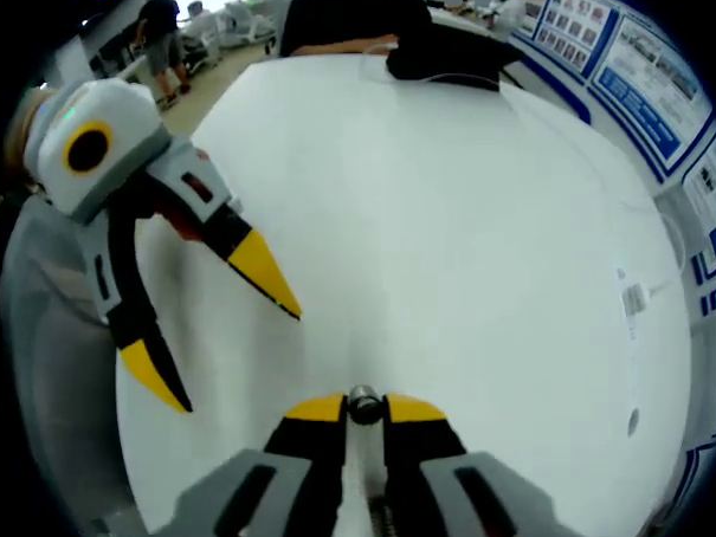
Could you work out the distance between pixel (578, 282) and pixel (382, 173), in centimeters?
Answer: Somewhere around 23.6 centimeters.
Work out how far pixel (186, 168) is from the camera's viewpoint. Measure in centimeters.
Answer: Looks like 10.2 centimeters.
Which is further off, pixel (453, 138) or pixel (444, 323)?
Answer: Farther: pixel (453, 138)
